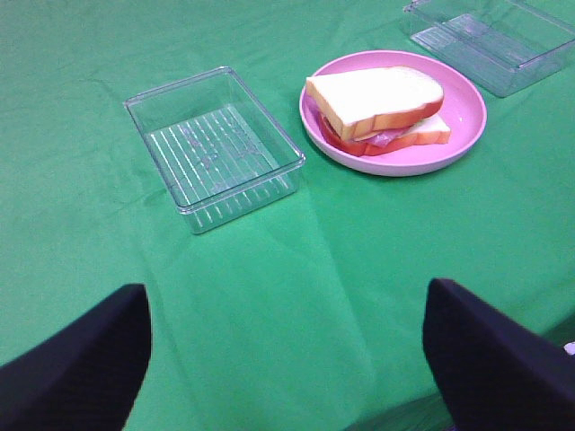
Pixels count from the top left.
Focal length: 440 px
estimated depth of pixel (104, 165)	506 millimeters
pixel (178, 270) camera range	412 millimeters
pixel (287, 398) depth value	337 millimeters
range to pixel (437, 274)	402 millimeters
lens-to-pixel (324, 15) distance	711 millimeters
